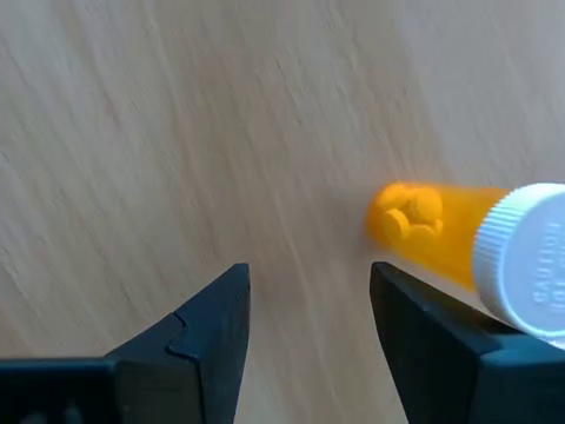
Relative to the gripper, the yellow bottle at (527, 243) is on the right.
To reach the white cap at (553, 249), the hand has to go right.
